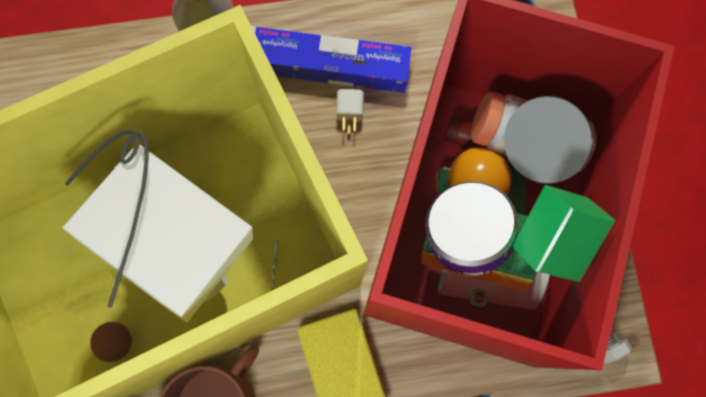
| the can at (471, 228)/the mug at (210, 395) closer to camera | The can. |
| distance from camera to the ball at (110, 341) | 0.778 metres. |
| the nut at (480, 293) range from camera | 0.763 metres. |
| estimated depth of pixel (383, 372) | 0.819 metres. |
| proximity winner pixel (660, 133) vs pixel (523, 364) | Pixel (523, 364). |
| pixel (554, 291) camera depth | 0.803 metres. |
